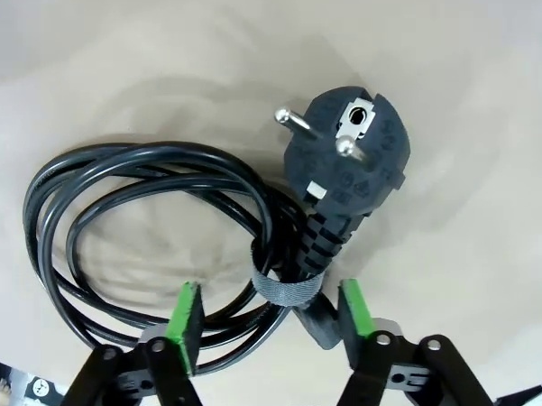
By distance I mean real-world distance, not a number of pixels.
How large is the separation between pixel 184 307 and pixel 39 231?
90 millimetres

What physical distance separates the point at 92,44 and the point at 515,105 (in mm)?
157

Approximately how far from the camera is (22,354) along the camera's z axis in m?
0.260

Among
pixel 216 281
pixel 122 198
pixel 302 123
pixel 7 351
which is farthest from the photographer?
pixel 7 351

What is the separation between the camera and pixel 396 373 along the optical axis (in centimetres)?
9.4

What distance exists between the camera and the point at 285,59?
0.095 metres

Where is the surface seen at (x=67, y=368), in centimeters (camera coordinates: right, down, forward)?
(-21.5, 17.3, 26.5)

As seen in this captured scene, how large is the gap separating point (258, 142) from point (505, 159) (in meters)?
0.105

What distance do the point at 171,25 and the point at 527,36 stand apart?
4.90 inches

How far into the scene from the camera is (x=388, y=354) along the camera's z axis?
0.302 ft

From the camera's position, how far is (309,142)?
0.088 metres

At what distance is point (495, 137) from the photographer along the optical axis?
108 millimetres

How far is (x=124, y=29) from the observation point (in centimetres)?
8.7

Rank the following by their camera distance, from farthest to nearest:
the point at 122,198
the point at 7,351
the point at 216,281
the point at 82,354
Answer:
the point at 7,351 > the point at 82,354 > the point at 216,281 > the point at 122,198

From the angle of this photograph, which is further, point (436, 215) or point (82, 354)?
point (82, 354)

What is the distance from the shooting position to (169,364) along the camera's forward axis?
87 mm

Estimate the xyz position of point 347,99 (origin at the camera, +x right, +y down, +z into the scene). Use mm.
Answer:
(21, -28, 85)

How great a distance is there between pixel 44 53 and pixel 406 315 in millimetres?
227

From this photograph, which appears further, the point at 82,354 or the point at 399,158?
the point at 82,354

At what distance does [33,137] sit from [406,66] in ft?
0.474

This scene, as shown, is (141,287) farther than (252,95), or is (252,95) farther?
(141,287)

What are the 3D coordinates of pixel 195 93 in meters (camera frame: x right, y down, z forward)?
(-0.025, -0.036, 0.102)

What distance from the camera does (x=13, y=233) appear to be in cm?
14.3
